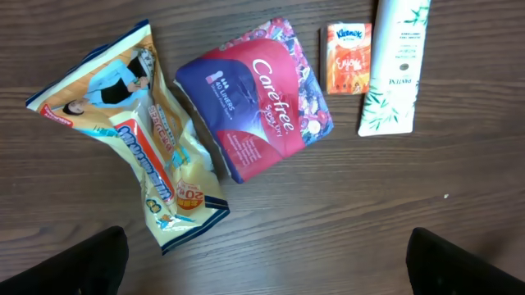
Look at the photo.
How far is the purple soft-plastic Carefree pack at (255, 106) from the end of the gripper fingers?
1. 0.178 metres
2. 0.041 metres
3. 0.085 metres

1

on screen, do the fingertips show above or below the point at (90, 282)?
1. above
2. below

1

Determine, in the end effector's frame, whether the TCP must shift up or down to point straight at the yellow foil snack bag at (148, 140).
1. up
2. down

2

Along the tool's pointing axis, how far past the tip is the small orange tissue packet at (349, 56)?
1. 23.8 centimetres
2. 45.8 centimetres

1

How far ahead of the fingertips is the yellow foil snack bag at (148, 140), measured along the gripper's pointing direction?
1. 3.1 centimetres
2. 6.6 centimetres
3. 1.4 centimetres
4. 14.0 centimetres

4

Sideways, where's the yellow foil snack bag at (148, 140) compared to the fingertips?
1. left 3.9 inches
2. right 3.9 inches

1

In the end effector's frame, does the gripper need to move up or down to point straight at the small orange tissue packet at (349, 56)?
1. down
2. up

2

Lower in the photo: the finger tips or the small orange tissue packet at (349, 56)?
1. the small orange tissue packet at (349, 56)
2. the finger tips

2

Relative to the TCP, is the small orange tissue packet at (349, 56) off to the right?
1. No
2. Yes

2

